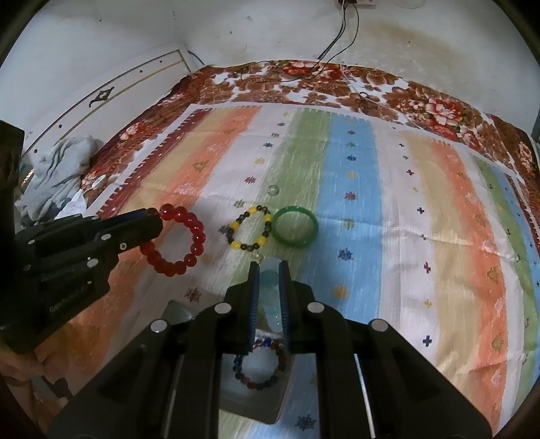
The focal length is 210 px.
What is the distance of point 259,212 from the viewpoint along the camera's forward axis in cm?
34.7

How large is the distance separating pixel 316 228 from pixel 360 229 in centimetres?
7.2

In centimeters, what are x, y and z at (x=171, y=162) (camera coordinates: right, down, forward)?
(-25.0, -14.3, 47.2)

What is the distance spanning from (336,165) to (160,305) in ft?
1.342

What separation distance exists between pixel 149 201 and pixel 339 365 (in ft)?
1.468

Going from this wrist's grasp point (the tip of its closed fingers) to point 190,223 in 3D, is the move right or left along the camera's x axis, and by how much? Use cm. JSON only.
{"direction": "left", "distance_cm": 6.8}

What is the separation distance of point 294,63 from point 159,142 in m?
0.726

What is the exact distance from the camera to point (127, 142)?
0.579m

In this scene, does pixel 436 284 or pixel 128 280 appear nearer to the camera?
pixel 436 284

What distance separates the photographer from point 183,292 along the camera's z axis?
26.3 centimetres

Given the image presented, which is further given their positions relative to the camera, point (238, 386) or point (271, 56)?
point (271, 56)

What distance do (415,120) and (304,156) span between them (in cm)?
51.4

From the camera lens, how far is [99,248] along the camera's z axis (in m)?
0.087

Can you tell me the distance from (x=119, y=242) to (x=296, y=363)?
8.64 inches

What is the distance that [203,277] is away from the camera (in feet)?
0.914

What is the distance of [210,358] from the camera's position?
1.94 inches

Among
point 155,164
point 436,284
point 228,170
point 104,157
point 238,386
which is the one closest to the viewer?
point 238,386

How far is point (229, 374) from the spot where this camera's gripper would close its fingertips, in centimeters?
16.9

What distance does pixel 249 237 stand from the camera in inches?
12.49

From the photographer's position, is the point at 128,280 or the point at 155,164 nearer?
the point at 128,280

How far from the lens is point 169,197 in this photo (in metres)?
0.391

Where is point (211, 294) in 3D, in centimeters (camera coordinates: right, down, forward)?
(-8.0, 10.4, 26.2)

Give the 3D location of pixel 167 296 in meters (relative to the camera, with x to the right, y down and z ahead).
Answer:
(-0.147, 0.112, 0.259)

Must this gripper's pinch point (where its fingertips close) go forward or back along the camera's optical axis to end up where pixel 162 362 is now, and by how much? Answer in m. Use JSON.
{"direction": "back", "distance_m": 0.082}

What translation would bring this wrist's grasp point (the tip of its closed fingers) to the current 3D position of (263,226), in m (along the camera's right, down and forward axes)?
(-0.012, -0.023, 0.199)

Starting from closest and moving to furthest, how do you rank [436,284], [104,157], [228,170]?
[436,284], [228,170], [104,157]

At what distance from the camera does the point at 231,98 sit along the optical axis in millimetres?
693
